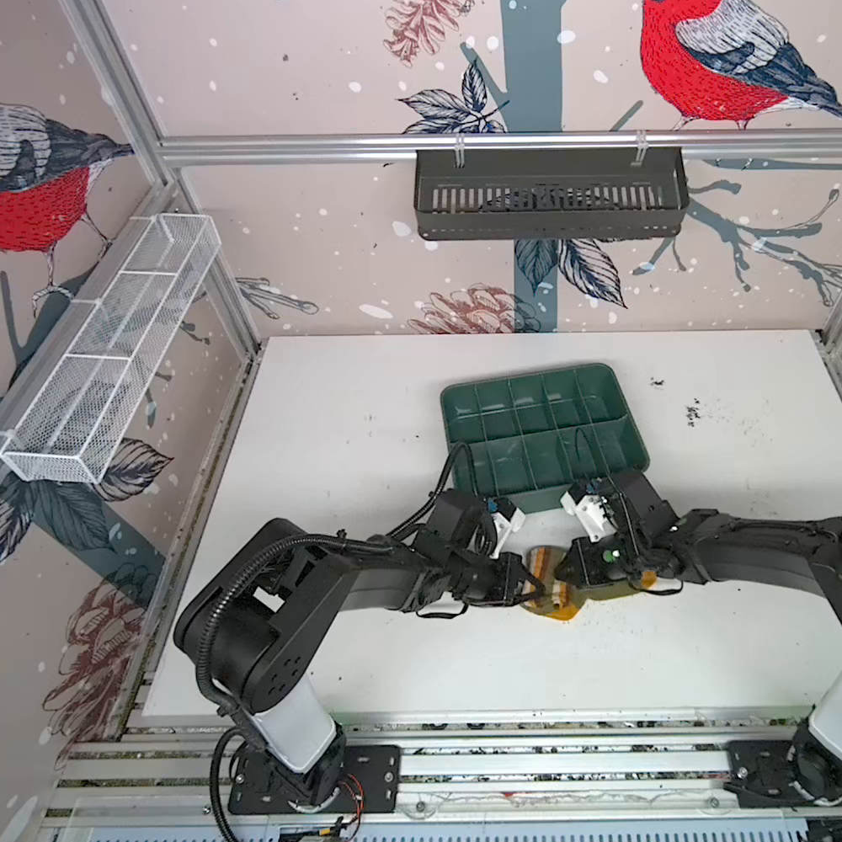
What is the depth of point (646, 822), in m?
0.722
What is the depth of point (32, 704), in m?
0.729
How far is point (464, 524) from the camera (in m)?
0.766
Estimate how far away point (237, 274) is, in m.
1.148
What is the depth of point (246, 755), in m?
0.755
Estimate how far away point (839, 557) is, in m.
0.492
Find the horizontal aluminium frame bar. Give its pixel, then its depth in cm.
(826, 144), 93.2 cm
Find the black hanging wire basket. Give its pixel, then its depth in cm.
(458, 194), 95.2 cm
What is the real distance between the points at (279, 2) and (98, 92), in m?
0.285
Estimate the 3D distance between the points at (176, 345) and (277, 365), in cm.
39.4
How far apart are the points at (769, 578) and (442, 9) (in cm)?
81.2
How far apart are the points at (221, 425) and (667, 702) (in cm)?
90.3
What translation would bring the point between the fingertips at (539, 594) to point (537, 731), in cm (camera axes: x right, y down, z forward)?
-0.6, 15.3, -8.0
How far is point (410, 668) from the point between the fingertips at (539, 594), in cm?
20.3
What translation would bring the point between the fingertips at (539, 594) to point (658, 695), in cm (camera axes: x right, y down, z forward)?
15.5, 11.3, -6.8
